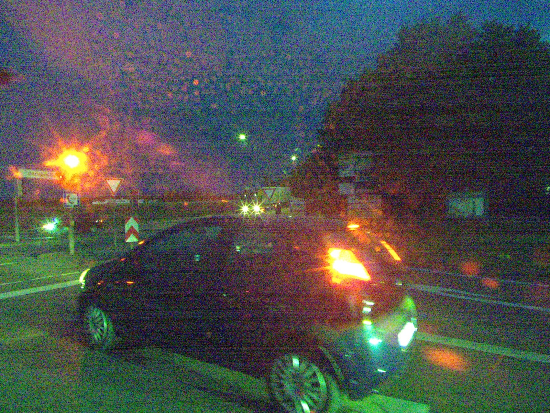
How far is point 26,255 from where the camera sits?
40.7 feet

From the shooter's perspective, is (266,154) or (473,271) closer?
(473,271)

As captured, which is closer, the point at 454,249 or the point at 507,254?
the point at 507,254

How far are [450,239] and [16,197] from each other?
71.4 feet

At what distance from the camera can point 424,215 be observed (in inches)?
809

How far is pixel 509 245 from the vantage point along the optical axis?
13.8m

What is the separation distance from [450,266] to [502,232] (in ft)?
42.4

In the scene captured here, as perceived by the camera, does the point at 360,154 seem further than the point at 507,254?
Yes

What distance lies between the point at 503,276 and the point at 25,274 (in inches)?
461

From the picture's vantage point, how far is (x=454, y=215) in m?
20.4

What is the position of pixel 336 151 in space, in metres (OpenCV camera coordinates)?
(4.80, -4.18, 26.98)

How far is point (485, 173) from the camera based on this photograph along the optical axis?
1843 centimetres

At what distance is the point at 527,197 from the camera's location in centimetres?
3307

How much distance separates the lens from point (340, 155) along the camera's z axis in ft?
86.7

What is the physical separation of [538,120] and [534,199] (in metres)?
18.7

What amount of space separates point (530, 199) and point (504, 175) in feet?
64.7

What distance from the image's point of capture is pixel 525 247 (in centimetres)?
1298

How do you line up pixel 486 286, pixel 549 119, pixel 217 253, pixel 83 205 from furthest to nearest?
1. pixel 549 119
2. pixel 83 205
3. pixel 486 286
4. pixel 217 253

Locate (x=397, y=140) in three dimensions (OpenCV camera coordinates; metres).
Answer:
(7.47, -3.90, 21.15)

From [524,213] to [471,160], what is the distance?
19936mm

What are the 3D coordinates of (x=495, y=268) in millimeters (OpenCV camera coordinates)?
(5616, 1521, 8883)

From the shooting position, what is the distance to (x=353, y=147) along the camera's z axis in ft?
86.0

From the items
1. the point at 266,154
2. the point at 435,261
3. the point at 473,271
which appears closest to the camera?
the point at 473,271
